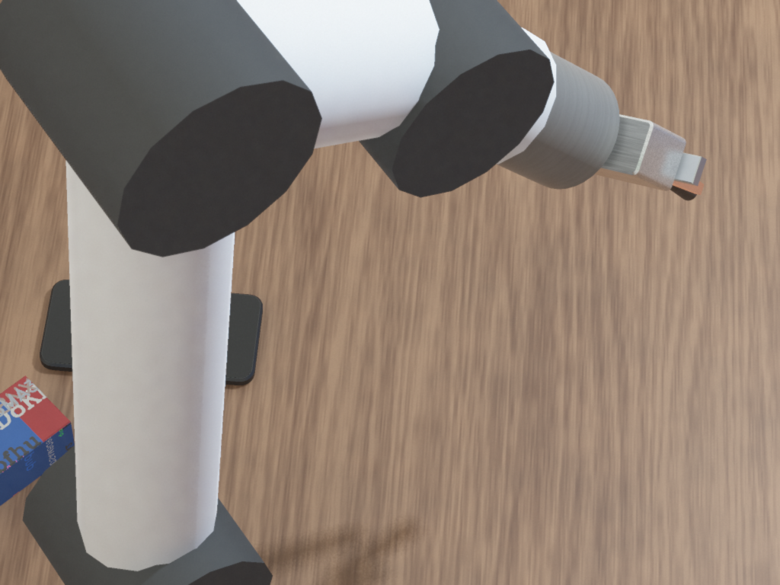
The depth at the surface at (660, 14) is 174 cm.
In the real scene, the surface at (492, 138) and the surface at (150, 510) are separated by 25 cm, point to point.
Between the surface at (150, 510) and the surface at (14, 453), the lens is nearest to the surface at (150, 510).
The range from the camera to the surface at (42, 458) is 149 cm.
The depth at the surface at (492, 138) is 115 cm.
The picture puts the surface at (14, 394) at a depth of 150 cm.
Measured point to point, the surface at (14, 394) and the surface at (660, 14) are 57 cm apart.
